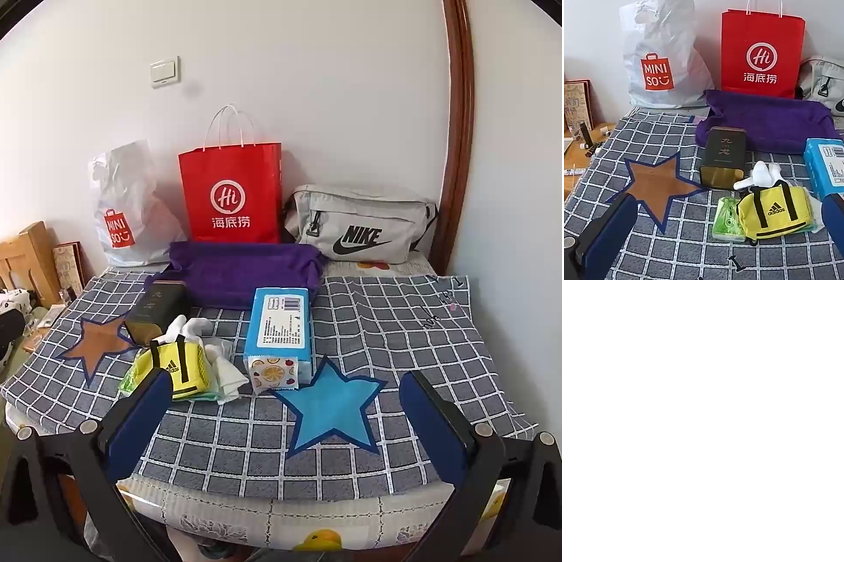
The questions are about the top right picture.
From this vantage point, how far off is the Miniso bag located at (662, 62)? Report lengths in cm. Return JSON.
Answer:
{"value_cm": 51.1}
Does the dark tin box located at (724, 157) have a width larger than 16 centimeters? Return JSON.
Answer:
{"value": false}
Quick question, how long is the dark tin box located at (724, 157)? Report lengths in cm. Return JSON.
Answer:
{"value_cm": 12.7}
Tell me the distance from the viewpoint to the green tissue pack located at (729, 220). Report lengths in cm. Return JSON.
Answer:
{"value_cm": 32.6}
